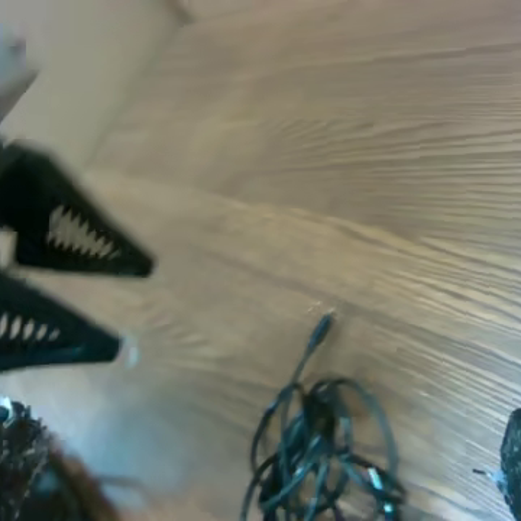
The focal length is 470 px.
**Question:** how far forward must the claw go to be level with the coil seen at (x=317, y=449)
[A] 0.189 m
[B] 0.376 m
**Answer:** A

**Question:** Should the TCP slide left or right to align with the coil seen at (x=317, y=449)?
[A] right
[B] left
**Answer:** A

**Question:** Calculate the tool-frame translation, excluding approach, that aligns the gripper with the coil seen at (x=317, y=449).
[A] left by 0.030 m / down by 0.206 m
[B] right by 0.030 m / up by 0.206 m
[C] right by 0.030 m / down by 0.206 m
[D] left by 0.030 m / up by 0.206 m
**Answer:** C

